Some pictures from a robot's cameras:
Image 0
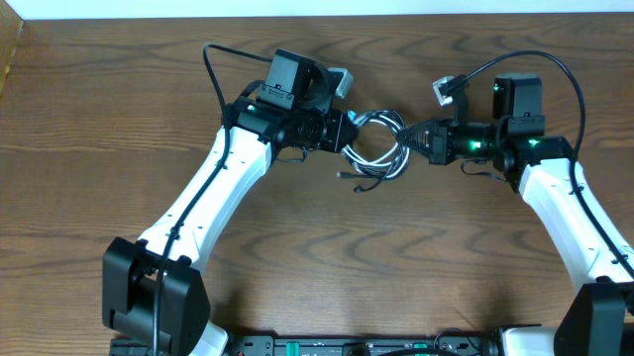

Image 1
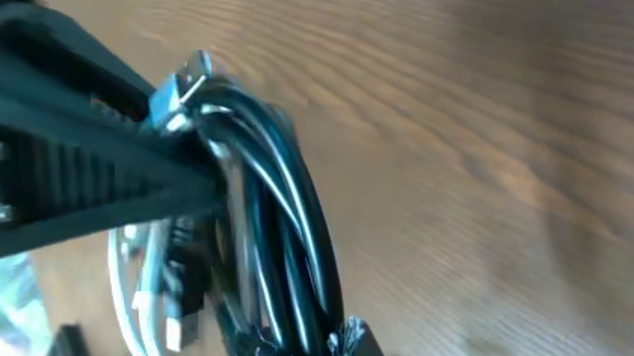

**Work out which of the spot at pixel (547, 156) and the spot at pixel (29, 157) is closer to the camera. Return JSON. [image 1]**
{"answer": "spot at pixel (29, 157)"}

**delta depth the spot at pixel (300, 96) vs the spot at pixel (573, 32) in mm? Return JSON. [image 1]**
{"answer_mm": 158}

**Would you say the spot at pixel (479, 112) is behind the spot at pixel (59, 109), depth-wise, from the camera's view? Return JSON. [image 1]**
{"answer": true}

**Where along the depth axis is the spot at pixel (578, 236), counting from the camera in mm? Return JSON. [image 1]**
{"answer_mm": 248}

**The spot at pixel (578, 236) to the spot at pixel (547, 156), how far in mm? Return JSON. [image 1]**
{"answer_mm": 48}

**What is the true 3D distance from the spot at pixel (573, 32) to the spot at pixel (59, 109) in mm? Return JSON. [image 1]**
{"answer_mm": 273}

